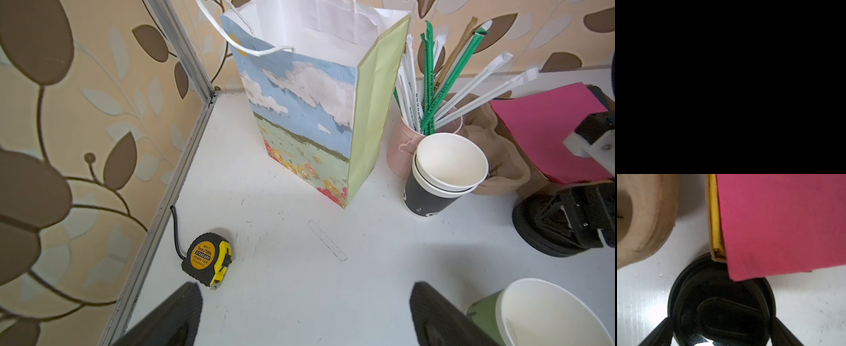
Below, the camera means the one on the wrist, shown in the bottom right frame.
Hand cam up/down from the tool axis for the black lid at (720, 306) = up
